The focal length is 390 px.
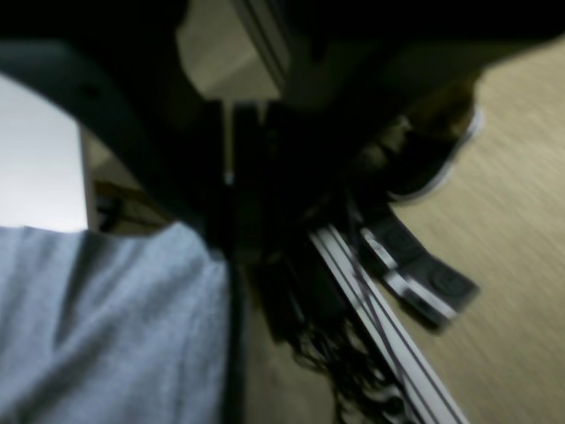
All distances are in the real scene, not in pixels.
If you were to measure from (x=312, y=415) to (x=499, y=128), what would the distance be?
0.747 metres

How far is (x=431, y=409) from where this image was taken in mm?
698

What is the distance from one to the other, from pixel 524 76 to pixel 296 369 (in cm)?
86.8

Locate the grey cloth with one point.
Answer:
[1,349]

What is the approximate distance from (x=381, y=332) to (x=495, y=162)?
0.456 meters

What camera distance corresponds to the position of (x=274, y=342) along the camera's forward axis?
2.866 feet

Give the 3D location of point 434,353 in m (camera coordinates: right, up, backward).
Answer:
(0.273, -0.256, -0.764)

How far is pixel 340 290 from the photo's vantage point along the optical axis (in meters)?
0.839

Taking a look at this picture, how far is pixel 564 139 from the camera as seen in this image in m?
0.903

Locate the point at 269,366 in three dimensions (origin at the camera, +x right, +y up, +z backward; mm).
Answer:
(-28, -332, -854)

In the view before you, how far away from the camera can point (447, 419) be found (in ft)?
2.249

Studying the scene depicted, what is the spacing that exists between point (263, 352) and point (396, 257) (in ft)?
1.150

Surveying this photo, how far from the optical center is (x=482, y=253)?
2.733 feet

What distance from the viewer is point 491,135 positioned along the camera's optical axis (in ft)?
3.162

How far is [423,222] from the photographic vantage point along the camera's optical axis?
0.903 m
